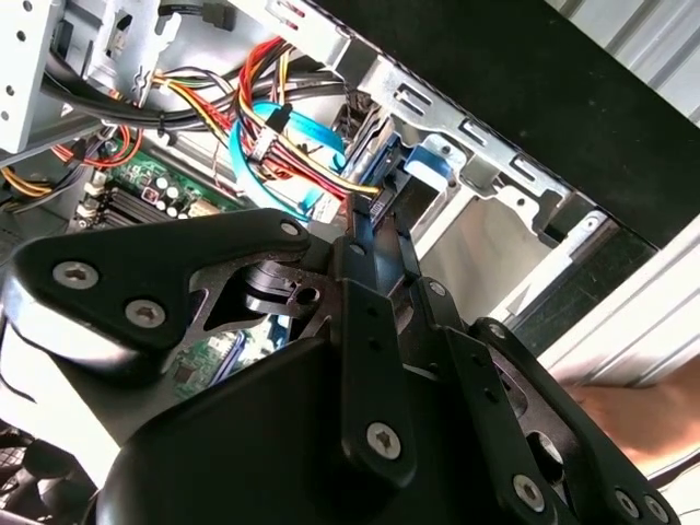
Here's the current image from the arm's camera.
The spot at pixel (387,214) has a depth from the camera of 17 cm.
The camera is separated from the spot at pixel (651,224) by 15 cm.
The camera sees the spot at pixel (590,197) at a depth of 14 cm.
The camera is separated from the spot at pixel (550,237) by 16 cm.
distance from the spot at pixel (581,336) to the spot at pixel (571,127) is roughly 31 cm
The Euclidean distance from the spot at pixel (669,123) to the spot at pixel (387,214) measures 10 cm.
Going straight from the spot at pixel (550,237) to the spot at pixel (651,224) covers 3 cm.
